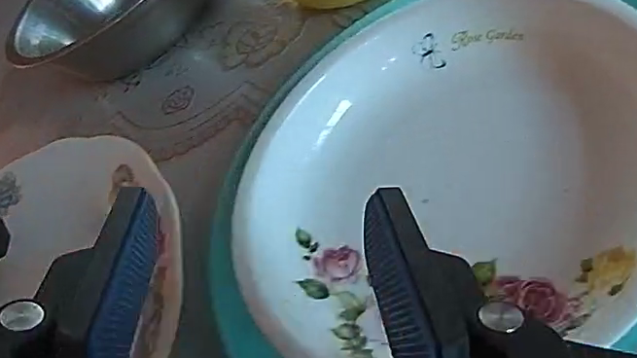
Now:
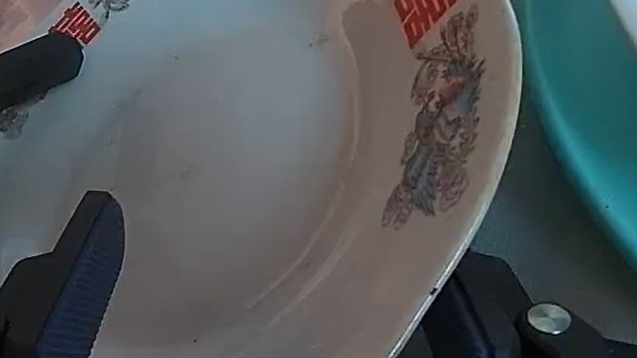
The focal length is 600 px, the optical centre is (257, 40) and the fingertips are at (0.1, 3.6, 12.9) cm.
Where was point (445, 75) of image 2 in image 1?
[153, 302]
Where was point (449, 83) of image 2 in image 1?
[153, 308]
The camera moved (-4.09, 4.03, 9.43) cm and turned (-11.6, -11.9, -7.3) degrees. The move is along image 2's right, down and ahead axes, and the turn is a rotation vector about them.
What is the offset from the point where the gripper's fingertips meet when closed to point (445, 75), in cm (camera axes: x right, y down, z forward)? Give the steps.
Match in image 1: (153, 302)
Lens distortion: too large to triangulate
Depth ≈ 11.4 cm
Right of the camera = (x − centre x) × depth / focal length = (445 − 257) × 11.4 / 600 = 3.6 cm
Down from the camera = (y − centre y) × depth / focal length = (75 − 40) × 11.4 / 600 = 0.7 cm
Offset = (right, down, depth) − fingertips = (3.6, 0.7, 11.4) − (0.1, 3.6, 12.9) = (3.5, -2.9, -1.5) cm
If I closed now, would that point be between the fingertips? no
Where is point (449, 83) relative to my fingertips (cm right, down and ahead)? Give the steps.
Match in image 1: (153, 308)
Lens distortion: too large to triangulate
Depth ≈ 11.1 cm
Right of the camera = (x − centre x) × depth / focal length = (449 − 257) × 11.1 / 600 = 3.6 cm
Down from the camera = (y − centre y) × depth / focal length = (83 − 40) × 11.1 / 600 = 0.8 cm
Offset = (right, down, depth) − fingertips = (3.6, 0.8, 11.1) − (0.1, 3.6, 12.9) = (3.5, -2.8, -1.8) cm
If I closed now, would that point be between the fingertips? no
